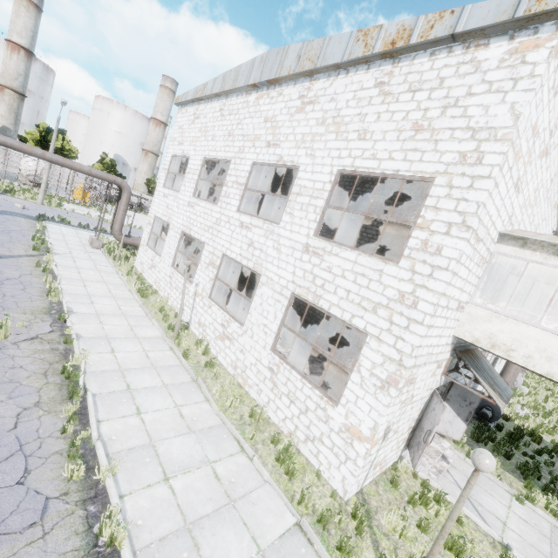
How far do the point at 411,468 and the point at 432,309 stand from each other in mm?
6065

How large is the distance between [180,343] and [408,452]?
29.1ft

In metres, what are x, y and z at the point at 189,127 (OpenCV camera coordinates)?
(-5.24, -8.87, 16.36)

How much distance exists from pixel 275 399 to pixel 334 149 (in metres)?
7.98

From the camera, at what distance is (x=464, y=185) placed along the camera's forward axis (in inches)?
234

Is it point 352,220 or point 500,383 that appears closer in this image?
point 500,383

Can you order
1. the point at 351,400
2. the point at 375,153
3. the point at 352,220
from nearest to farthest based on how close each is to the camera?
the point at 351,400 → the point at 375,153 → the point at 352,220

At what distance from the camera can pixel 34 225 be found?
20.6m

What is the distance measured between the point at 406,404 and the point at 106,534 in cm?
682

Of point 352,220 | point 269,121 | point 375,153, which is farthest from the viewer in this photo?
point 352,220

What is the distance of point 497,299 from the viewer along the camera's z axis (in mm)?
10172

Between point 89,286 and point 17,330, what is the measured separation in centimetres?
528

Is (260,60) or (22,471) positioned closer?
(22,471)

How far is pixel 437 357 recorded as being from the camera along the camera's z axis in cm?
773

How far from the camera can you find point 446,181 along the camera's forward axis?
6.21 metres

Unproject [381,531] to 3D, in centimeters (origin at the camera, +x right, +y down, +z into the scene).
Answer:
(233, 574, 634)

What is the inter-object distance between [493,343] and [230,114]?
541 inches

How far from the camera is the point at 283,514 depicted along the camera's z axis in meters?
5.82

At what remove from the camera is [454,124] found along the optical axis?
20.5 ft

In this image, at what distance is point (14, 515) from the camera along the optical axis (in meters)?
4.30

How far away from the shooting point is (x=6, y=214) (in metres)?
20.9

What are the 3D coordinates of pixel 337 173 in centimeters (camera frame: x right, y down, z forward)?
(177, -319, 839)

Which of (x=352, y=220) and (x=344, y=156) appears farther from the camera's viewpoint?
(x=352, y=220)
